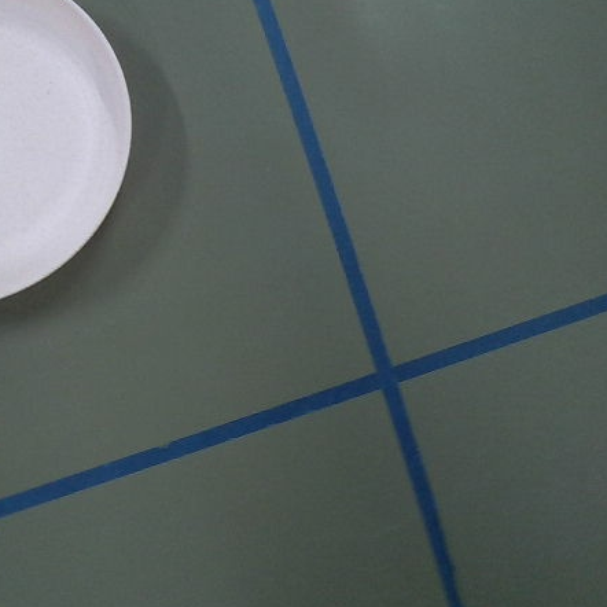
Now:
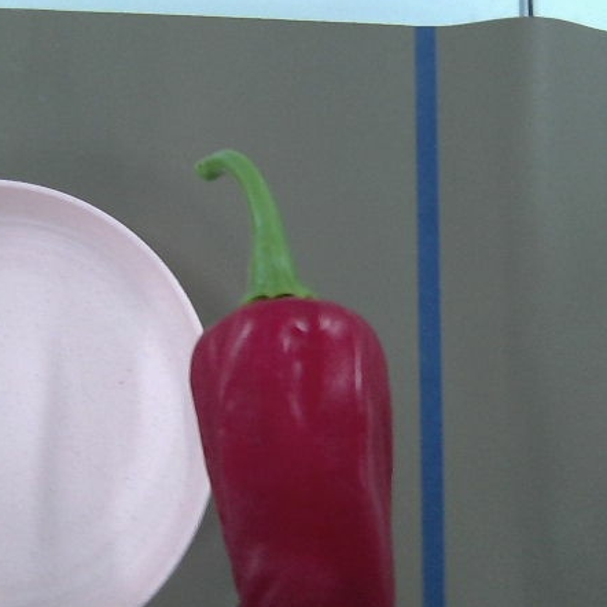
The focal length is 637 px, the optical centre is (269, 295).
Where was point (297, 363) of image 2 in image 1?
out of view
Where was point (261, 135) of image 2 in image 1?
out of view
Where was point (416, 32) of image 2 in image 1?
out of view
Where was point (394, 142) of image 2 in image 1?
out of view
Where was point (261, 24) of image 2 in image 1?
out of view
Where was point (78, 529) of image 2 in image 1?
out of view
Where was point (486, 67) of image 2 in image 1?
out of view
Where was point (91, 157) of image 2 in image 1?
out of view
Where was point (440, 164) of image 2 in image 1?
out of view
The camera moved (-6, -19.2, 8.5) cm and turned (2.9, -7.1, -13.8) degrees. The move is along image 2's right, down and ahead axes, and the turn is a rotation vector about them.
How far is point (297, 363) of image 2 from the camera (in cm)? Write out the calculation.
In image 1: out of view, so can't triangulate
Estimated depth ~ 12.0 cm
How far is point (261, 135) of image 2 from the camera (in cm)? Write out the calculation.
In image 1: out of view, so can't triangulate
Estimated depth ~ 30.2 cm
